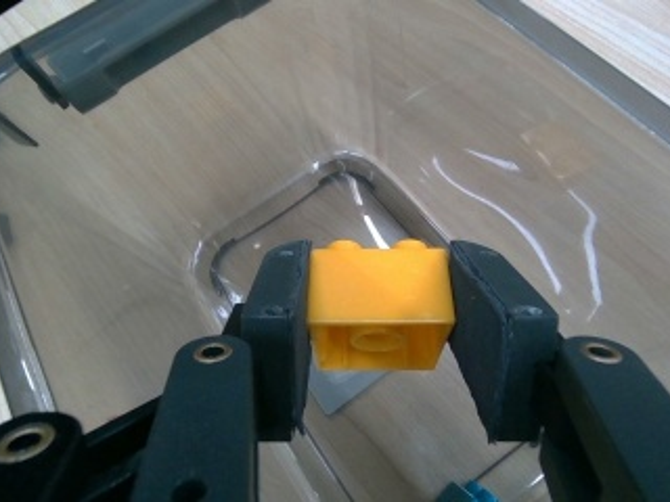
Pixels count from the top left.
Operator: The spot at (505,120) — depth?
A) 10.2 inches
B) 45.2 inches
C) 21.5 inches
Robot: A
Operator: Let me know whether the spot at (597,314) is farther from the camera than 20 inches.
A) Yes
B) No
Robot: B
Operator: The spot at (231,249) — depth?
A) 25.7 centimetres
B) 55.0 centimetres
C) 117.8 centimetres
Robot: A
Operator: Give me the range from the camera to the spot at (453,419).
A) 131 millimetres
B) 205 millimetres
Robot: B
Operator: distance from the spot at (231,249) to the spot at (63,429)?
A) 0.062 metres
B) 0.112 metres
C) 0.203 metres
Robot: C
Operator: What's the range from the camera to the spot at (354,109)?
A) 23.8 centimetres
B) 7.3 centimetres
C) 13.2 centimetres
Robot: A
